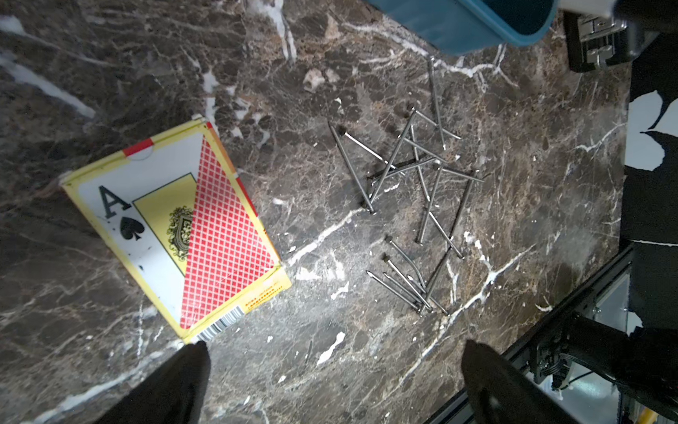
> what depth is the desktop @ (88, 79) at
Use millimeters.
125 millimeters.
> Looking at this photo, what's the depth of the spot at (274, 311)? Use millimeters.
189 millimeters.
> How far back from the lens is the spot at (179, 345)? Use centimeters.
16.2 centimeters.
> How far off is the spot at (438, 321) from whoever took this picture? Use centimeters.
28.3 centimeters.
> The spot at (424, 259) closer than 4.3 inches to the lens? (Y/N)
N.
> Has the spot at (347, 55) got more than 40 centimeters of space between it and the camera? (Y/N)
N.
